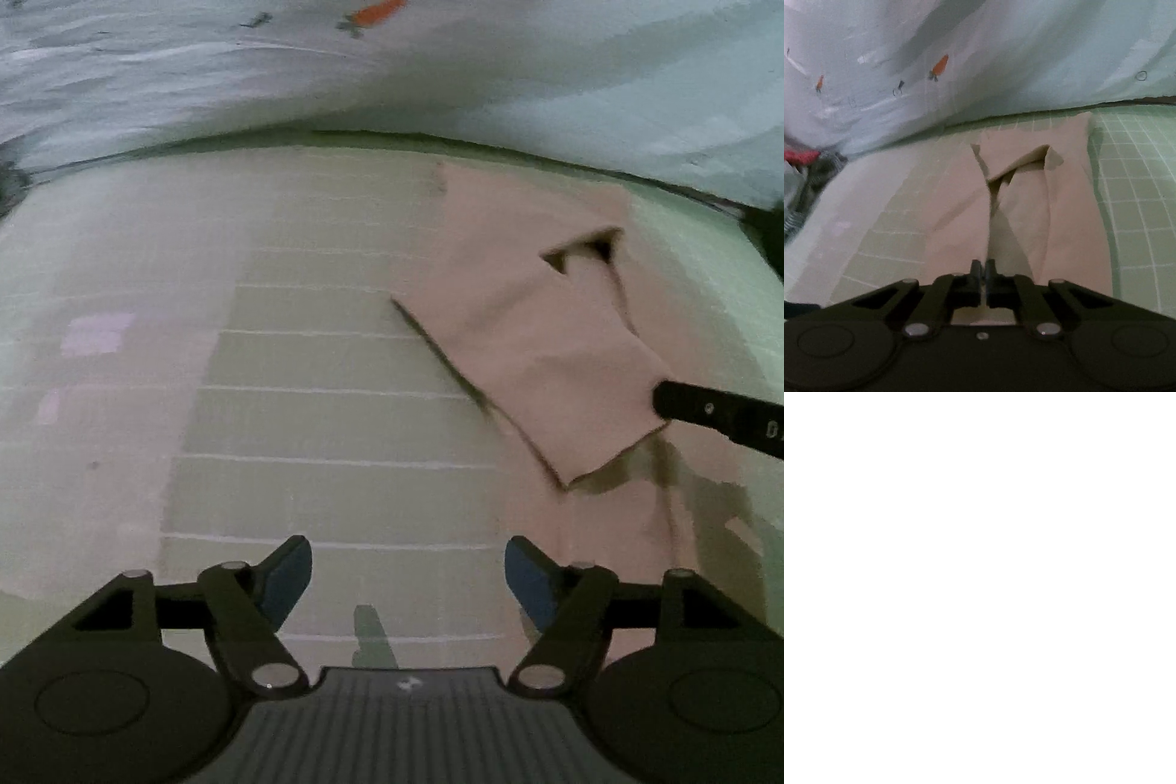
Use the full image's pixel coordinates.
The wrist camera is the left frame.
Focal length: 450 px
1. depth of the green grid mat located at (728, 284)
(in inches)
16.2
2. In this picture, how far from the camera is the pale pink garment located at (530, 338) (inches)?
10.8
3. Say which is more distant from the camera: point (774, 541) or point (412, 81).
point (412, 81)
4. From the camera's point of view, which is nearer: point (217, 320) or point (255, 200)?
point (217, 320)
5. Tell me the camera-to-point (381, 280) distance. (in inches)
12.8
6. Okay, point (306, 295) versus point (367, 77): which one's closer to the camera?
point (306, 295)
